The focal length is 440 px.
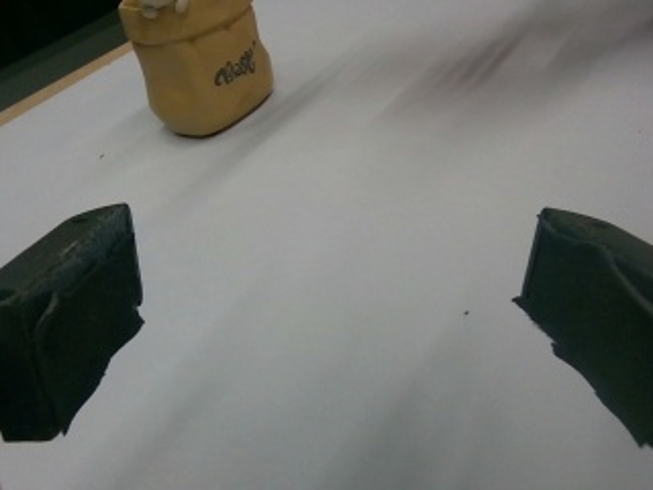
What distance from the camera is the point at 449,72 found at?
28.6cm

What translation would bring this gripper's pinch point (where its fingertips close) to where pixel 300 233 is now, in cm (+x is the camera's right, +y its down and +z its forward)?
(-1.0, -0.1, 9.6)

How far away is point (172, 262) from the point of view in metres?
0.204

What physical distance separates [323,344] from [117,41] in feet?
6.229

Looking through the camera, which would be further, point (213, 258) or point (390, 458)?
point (213, 258)

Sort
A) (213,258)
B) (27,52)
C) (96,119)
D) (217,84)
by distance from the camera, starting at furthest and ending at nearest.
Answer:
(27,52), (96,119), (217,84), (213,258)

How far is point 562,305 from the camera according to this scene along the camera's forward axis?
0.285 feet

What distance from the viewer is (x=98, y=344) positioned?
0.078m

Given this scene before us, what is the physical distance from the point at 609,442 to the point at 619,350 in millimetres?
69

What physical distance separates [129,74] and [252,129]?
18.9cm

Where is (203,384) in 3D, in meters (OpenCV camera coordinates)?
(-0.044, 0.050, 0.156)

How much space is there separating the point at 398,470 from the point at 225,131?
0.223 m

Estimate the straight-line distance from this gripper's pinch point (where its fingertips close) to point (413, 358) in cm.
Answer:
6.9

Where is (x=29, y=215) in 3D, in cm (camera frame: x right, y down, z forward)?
(-17.7, -1.8, 25.2)

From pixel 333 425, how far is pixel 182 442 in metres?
0.050

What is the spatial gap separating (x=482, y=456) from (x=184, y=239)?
0.511 feet

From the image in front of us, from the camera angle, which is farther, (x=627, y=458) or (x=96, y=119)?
(x=96, y=119)

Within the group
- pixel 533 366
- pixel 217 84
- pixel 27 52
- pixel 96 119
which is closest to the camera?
pixel 533 366

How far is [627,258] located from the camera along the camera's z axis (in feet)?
0.243

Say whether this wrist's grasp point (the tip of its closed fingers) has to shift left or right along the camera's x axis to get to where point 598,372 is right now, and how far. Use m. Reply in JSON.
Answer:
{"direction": "right", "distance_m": 0.049}

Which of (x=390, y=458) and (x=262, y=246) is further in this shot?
(x=262, y=246)

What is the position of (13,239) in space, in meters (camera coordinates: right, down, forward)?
(-0.176, -0.003, 0.237)

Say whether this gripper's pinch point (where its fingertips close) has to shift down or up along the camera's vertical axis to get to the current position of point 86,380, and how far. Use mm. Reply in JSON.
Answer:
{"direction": "down", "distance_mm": 28}

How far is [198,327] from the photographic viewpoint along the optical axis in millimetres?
175

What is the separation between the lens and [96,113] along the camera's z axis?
340 millimetres

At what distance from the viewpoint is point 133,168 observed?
269 mm

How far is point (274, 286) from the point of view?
184 mm
